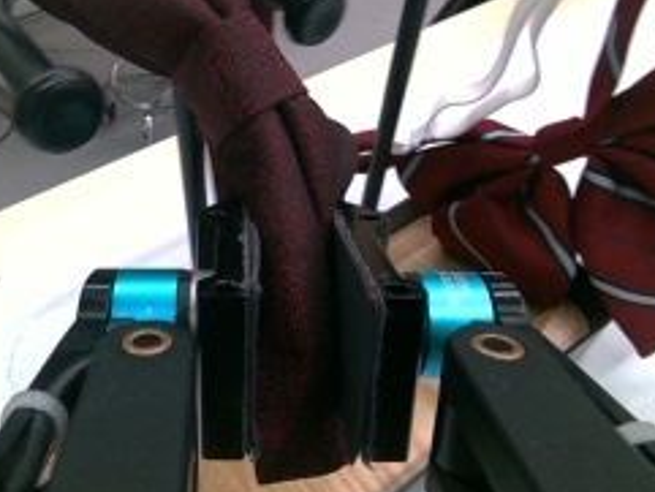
Need the camera-distance difference: pixel (653, 311) minus the dark maroon necktie at pixel (254, 72). Measure in centimeters. Return JSON.
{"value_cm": 17.2}

I need the actual distance from the dark maroon necktie at pixel (254, 72) to pixel (229, 308), not the on-screen one. Measure in centimeters. Return JSON.
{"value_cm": 3.3}

Is pixel (229, 308) nearer to the camera than pixel (23, 210), or the other way round? Return JSON.
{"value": "pixel (229, 308)"}

Under 5 centimetres from the camera, pixel (216, 422)? Return JSON.
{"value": false}

Next, the distance between pixel (365, 153) and pixel (653, 213). Measure in centimeters. Return JSON.
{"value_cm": 11.1}

Would you say pixel (441, 150) sits under 10 centimetres away from the camera? Return JSON.
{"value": false}

Say how far pixel (23, 210) is from pixel (441, 150). Measure in centimeters. Return JSON.
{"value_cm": 25.3}

